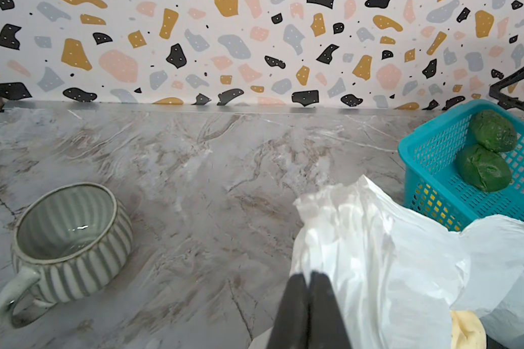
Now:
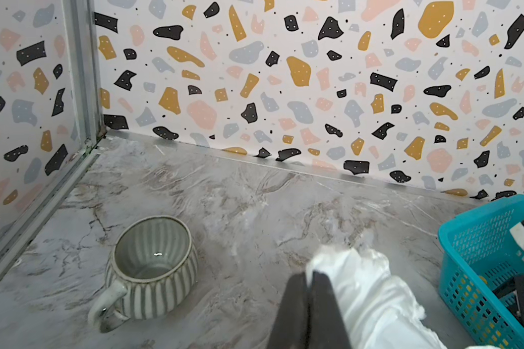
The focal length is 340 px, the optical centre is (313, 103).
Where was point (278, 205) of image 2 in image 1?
[223, 150]
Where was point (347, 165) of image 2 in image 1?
[295, 97]
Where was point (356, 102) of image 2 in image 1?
[295, 26]
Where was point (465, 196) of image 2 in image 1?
[417, 109]
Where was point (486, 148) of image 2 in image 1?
[433, 57]
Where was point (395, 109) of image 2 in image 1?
[337, 28]
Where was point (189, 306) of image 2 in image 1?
[131, 274]
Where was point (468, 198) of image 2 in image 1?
[420, 110]
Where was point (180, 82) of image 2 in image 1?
[82, 30]
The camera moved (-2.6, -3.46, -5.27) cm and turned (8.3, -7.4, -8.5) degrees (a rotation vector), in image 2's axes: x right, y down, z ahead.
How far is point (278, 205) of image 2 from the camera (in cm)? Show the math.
In image 1: (223, 150)
Lens distortion: small, but non-square pixels can throw off triangulation
Depth ≈ 59.8 cm
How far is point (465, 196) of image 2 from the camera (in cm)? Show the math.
In image 1: (417, 109)
Lens distortion: small, but non-square pixels can throw off triangulation
Depth ≈ 78.1 cm
